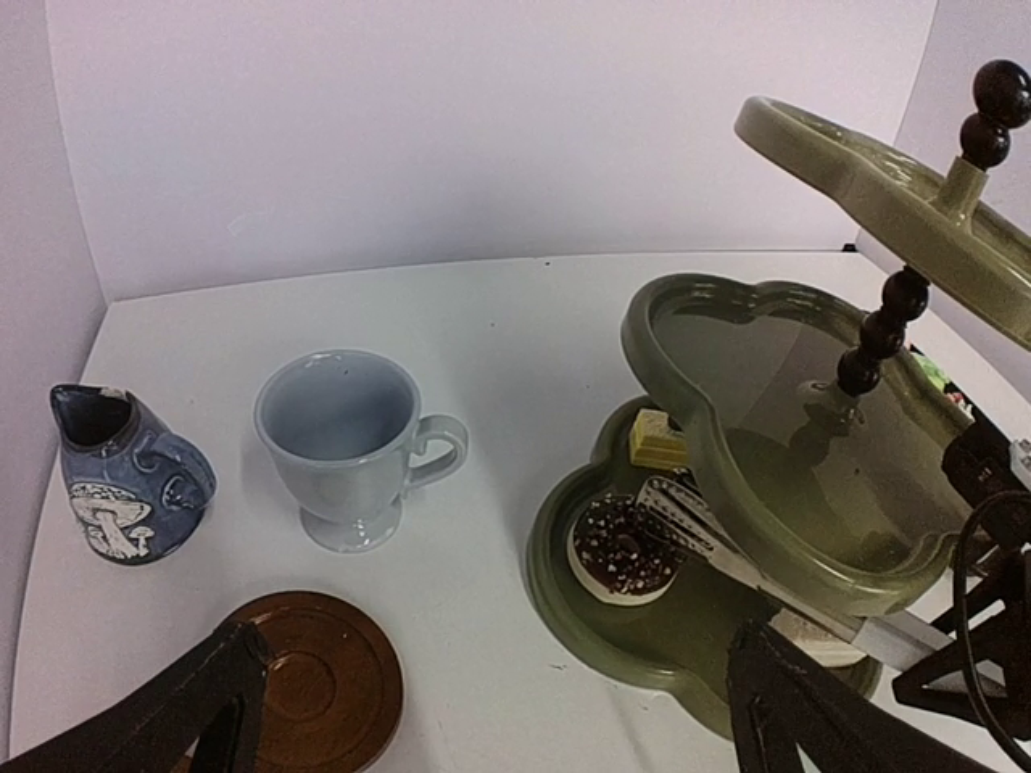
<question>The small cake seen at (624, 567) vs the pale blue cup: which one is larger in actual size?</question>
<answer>The pale blue cup</answer>
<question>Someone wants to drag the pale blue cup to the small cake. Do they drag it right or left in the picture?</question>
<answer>Right</answer>
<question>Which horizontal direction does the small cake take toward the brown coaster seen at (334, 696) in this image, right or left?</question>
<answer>Left</answer>
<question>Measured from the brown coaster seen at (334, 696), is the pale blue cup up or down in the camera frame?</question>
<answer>Up</answer>
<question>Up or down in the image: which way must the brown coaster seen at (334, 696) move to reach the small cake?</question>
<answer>Up</answer>
